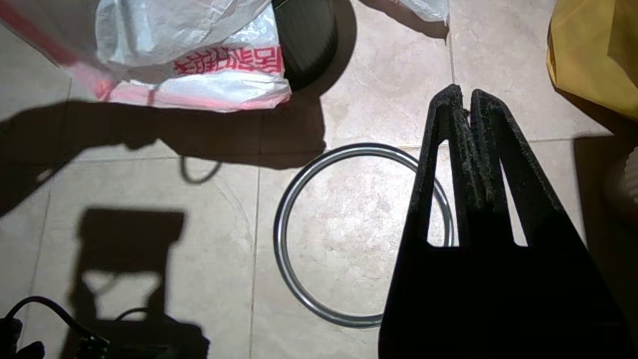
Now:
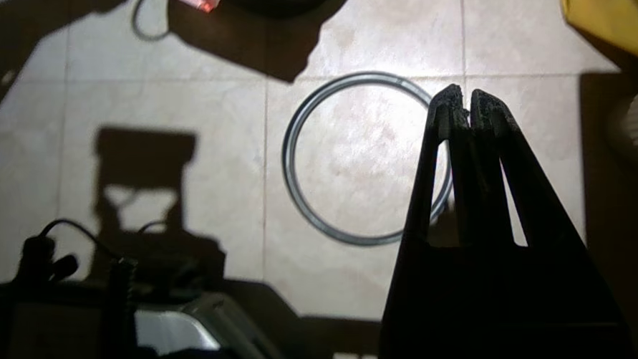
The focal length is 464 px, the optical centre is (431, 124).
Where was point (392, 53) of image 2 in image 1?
[386, 124]
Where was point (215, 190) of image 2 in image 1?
[202, 272]
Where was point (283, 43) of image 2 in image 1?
[278, 118]
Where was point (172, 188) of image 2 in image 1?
[155, 270]
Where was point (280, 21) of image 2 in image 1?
hidden
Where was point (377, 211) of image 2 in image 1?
[372, 288]
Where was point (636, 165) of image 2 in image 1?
out of view
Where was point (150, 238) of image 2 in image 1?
[127, 327]
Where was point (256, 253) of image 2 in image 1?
[243, 340]
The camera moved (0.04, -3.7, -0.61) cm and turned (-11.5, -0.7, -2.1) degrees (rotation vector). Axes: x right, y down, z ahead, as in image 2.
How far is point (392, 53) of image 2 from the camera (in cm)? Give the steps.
Match in image 1: (386, 124)
Lens distortion: small
Corrected for the turn = (386, 124) rotated by (11.5, 0.7, 2.1) degrees = (393, 28)
Parallax in y = 28 - 53 = -25 px
Pixels from centre = 28 - 124 = -96 px
Depth = (focal length * move down - pixels from centre * move ahead) / parallax = (464 * (-3.7) - (-96) * (-0.61)) / (-25) = (-1716.8 - 58.56) / (-25) = -1775.36 / (-25) = 71.0 cm
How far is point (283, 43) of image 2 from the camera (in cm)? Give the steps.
Match in image 1: (278, 118)
Lens distortion: small
Corrected for the turn = (278, 118) rotated by (11.5, 0.7, 2.1) degrees = (283, 18)
Parallax in y = 18 - 43 = -25 px
Pixels from centre = 18 - 124 = -106 px
Depth = (focal length * move down - pixels from centre * move ahead) / parallax = (464 * (-3.7) - (-106) * (-0.61)) / (-25) = (-1716.8 - 64.66) / (-25) = -1781.46 / (-25) = 71.3 cm
